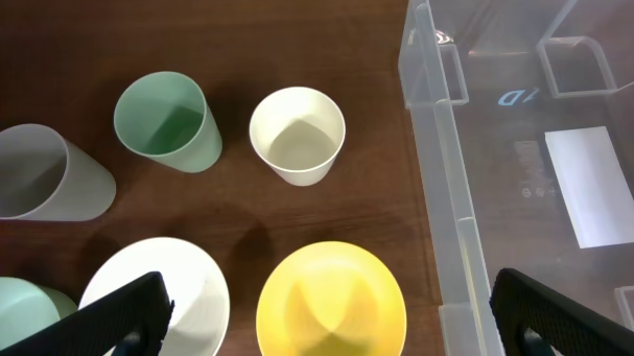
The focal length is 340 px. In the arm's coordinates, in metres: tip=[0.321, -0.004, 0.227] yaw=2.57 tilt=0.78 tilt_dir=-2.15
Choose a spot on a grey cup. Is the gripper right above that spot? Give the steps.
Grey cup: pixel (46, 173)
Spot straight below the gripper: (331, 285)
Offset right in the picture ≈ -0.267 m
Offset up in the picture ≈ 0.096 m
Picture right, in the arm's axes = (cos(yaw), sin(yaw)) = (cos(2.57), sin(2.57)) = (-0.841, 0.541)
Picture up, in the arm's axes = (-sin(yaw), cos(yaw)) = (-0.541, -0.841)
Move = offset right * picture right + offset up * picture up = -0.267 * (-0.841, 0.541) + 0.096 * (-0.541, -0.841) = (0.173, -0.225) m
Target = tip + move = (0.321, -0.004) + (0.173, -0.225) = (0.494, -0.229) m
Length of the move = sqrt(0.173^2 + (-0.225)^2) = 0.284 m
Lined up (within 0.02 m)? 0.284 >= 0.02, so no
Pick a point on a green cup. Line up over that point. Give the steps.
Green cup: pixel (166, 123)
Spot straight below the gripper: (331, 285)
Offset right in the picture ≈ -0.166 m
Offset up in the picture ≈ 0.151 m
Picture right, in the arm's axes = (cos(yaw), sin(yaw)) = (cos(2.57), sin(2.57)) = (-0.841, 0.541)
Picture up, in the arm's axes = (-sin(yaw), cos(yaw)) = (-0.541, -0.841)
Move = offset right * picture right + offset up * picture up = -0.166 * (-0.841, 0.541) + 0.151 * (-0.541, -0.841) = (0.058, -0.217) m
Target = tip + move = (0.321, -0.004) + (0.058, -0.217) = (0.379, -0.221) m
Length of the move = sqrt(0.058^2 + (-0.217)^2) = 0.225 m
Lined up before the move (within 0.02 m)? 0.225 >= 0.02, so no
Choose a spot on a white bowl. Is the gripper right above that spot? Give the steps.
White bowl: pixel (194, 284)
Spot straight below the gripper: (331, 285)
Offset right in the picture ≈ -0.125 m
Offset up in the picture ≈ 0.000 m
Picture right, in the arm's axes = (cos(yaw), sin(yaw)) = (cos(2.57), sin(2.57)) = (-0.841, 0.541)
Picture up, in the arm's axes = (-sin(yaw), cos(yaw)) = (-0.541, -0.841)
Move = offset right * picture right + offset up * picture up = -0.125 * (-0.841, 0.541) + 0.000 * (-0.541, -0.841) = (0.105, -0.068) m
Target = tip + move = (0.321, -0.004) + (0.105, -0.068) = (0.426, -0.072) m
Length of the move = sqrt(0.105^2 + (-0.068)^2) = 0.125 m
Lined up (within 0.02 m)? 0.125 >= 0.02, so no
